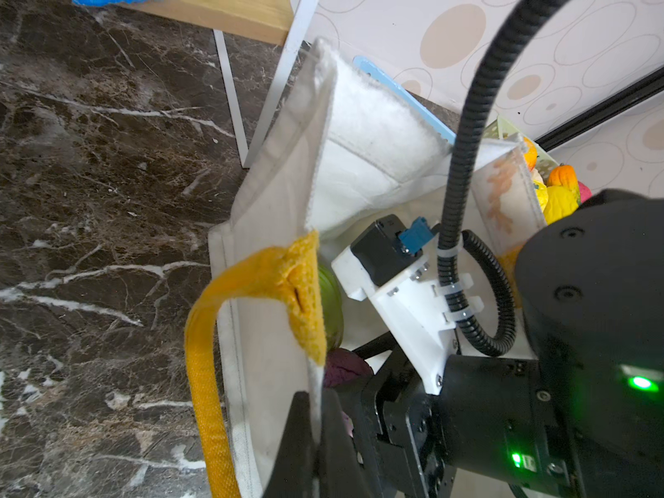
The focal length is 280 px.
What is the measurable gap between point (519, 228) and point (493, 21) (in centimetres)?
48.4

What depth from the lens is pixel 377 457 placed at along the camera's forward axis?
0.498 feet

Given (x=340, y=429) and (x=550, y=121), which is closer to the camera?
(x=340, y=429)

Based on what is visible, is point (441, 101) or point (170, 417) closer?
point (170, 417)

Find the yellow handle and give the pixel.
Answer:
(203, 366)

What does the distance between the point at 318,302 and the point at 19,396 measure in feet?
0.851

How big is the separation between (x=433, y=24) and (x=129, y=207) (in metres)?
0.529

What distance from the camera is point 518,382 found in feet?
0.462

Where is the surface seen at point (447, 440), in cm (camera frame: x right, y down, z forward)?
(6.1, 9.6, 15.4)

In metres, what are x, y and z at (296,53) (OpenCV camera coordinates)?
(-0.027, -0.134, 0.202)

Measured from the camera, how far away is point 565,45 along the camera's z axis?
538mm

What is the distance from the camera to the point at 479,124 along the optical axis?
0.100m

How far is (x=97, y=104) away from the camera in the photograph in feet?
0.866

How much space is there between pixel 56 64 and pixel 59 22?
5.0cm

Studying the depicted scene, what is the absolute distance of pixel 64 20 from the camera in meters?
0.270

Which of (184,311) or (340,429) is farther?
(184,311)

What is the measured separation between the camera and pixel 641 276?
85 millimetres

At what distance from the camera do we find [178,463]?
8.66 inches
